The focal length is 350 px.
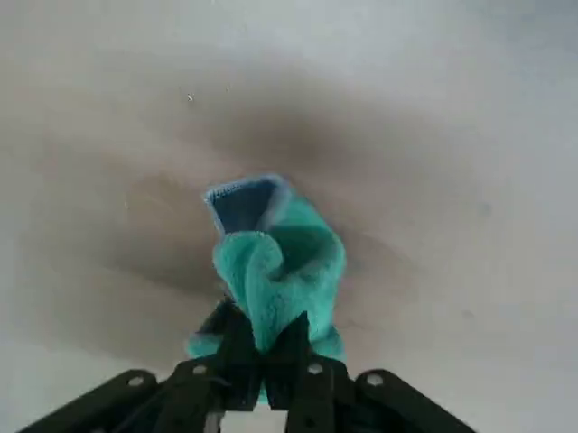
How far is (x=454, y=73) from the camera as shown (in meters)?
0.19

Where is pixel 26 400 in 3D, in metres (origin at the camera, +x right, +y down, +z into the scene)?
(-0.252, 0.171, 0.330)

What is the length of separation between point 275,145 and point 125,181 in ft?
0.33

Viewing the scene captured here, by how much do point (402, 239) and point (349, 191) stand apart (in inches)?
2.03

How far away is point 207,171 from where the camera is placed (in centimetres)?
22.3

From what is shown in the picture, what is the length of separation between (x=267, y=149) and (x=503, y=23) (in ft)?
0.47

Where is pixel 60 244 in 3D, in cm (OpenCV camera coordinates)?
(-16.8, 1.7, 25.1)

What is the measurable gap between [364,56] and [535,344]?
25.9cm

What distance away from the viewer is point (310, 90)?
7.84 inches

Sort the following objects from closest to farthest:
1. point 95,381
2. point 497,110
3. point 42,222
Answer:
point 497,110 < point 42,222 < point 95,381

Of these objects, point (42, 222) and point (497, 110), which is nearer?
point (497, 110)

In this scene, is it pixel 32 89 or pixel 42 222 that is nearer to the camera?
pixel 32 89

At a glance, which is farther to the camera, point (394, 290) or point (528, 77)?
point (394, 290)

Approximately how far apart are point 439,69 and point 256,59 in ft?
0.33

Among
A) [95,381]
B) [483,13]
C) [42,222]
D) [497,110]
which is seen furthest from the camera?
[95,381]

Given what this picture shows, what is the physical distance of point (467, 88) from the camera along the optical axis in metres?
0.20

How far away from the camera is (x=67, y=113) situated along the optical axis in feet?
0.69

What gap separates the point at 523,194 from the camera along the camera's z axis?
0.22m

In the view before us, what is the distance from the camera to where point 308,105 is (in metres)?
0.20

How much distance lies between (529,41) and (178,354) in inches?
12.79

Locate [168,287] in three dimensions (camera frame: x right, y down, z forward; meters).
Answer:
(-0.094, 0.051, 0.265)

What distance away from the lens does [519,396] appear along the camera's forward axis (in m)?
0.30

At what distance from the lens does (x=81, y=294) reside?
10.66 inches
